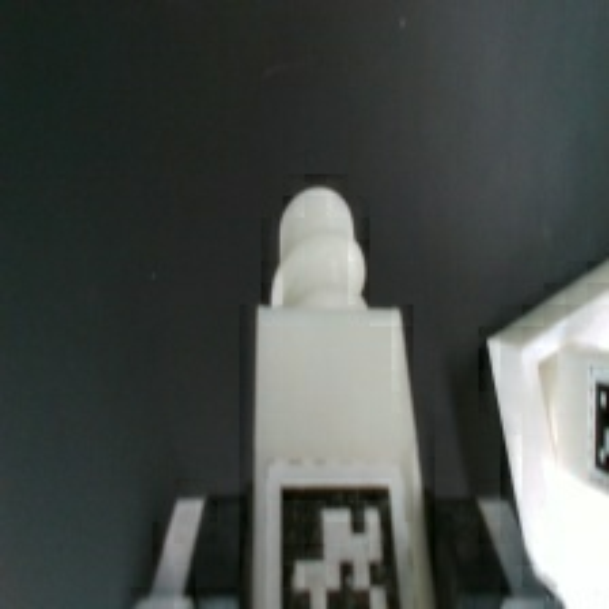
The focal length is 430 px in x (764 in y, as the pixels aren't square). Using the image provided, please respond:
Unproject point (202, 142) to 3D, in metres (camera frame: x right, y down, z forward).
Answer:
(-0.052, -0.043, 0.209)

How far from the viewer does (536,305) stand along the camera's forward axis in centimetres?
22.5

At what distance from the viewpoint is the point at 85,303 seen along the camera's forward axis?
20.5 cm

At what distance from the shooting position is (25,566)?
20.4cm

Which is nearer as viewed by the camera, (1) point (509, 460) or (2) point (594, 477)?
(2) point (594, 477)

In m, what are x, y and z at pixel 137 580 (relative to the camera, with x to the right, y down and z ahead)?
(-0.083, 0.077, 0.209)

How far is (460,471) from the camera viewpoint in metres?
0.223

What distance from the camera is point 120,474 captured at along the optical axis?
20.8 centimetres

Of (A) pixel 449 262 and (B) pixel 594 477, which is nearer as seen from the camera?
(B) pixel 594 477

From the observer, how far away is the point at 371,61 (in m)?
0.216

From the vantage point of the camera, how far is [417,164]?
21.9 cm

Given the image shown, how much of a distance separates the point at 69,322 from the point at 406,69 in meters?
0.178

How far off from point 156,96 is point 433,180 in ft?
0.457

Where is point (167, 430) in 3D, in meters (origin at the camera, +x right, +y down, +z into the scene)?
(-0.069, 0.036, 0.209)

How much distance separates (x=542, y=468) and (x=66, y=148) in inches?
9.91

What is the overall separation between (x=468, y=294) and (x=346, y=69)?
0.090 meters

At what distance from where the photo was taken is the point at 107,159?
0.205 meters

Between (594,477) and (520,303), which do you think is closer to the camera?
(594,477)

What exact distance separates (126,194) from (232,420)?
79 mm

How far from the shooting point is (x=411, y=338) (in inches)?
8.66

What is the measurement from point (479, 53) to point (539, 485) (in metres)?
0.129
